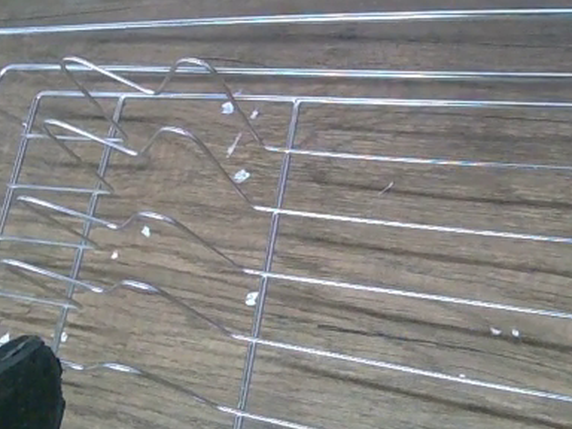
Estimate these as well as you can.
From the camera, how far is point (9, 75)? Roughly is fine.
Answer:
That's 41 cm.
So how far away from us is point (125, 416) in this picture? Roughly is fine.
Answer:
Its depth is about 31 cm.
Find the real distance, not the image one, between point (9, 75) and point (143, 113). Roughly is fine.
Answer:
About 12 cm.
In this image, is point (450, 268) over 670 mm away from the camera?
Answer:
no
